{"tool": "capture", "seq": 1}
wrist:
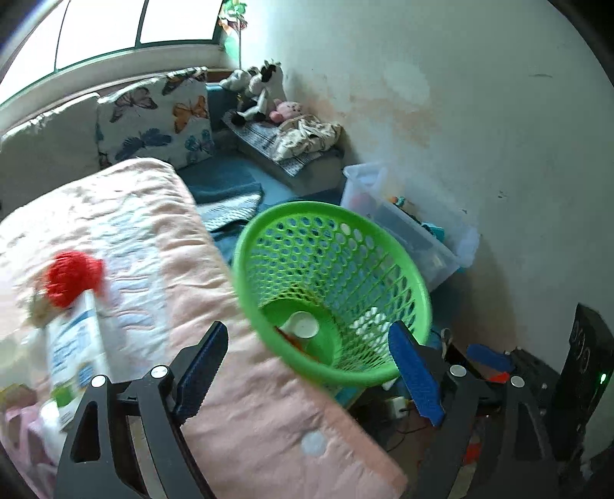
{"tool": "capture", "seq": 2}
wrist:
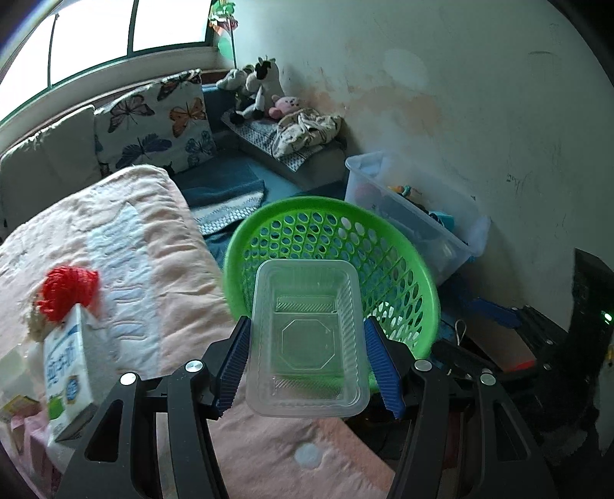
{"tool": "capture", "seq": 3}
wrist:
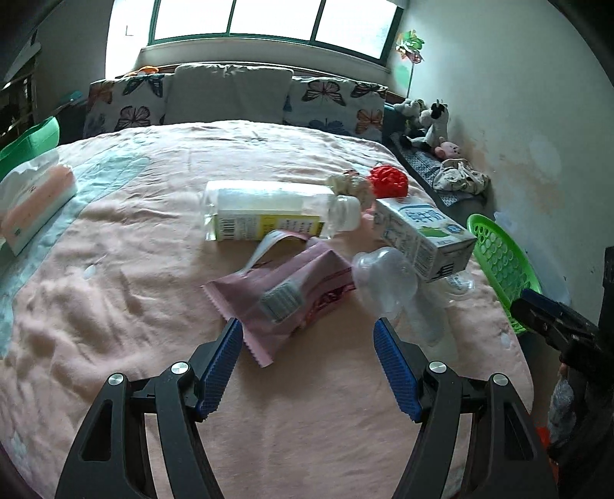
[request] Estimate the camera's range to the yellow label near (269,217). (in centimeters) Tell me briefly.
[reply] The yellow label near (269,217) sits 21cm from the camera.
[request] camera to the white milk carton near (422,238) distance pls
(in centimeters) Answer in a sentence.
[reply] The distance between the camera and the white milk carton near (422,238) comes out to 19cm.
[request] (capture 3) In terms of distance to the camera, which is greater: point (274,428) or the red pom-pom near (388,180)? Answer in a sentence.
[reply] Seen from the camera, of point (274,428) and the red pom-pom near (388,180) the further one is the red pom-pom near (388,180).
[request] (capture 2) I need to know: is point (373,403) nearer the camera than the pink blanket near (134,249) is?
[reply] no
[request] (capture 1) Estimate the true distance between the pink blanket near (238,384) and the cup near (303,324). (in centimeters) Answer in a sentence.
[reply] The pink blanket near (238,384) and the cup near (303,324) sit about 23cm from each other.
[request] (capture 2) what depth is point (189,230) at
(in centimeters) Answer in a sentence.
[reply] Seen from the camera, point (189,230) lies at a depth of 28cm.
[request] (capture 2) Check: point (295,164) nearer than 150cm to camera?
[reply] yes
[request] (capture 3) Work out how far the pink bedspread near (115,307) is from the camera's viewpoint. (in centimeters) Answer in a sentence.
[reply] The estimated depth of the pink bedspread near (115,307) from the camera is 15cm.
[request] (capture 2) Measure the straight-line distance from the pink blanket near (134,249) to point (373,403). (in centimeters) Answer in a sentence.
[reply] As the crow flies, the pink blanket near (134,249) to point (373,403) is 51cm.
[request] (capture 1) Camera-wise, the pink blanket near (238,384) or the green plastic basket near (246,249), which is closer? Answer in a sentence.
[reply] Looking at the pink blanket near (238,384) and the green plastic basket near (246,249), what sits nearer the lens is the pink blanket.
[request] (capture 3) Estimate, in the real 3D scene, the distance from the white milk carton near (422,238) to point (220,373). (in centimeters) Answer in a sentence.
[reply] Point (220,373) lies at a distance from the white milk carton near (422,238) of about 19cm.
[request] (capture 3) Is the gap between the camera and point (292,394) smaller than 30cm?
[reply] yes
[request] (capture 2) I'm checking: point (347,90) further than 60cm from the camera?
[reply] yes
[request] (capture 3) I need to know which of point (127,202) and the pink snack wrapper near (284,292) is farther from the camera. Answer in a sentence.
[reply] Of point (127,202) and the pink snack wrapper near (284,292), the one with the larger depth is point (127,202).
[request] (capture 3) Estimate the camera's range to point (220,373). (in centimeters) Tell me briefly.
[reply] Point (220,373) lies at roughly 8cm from the camera.
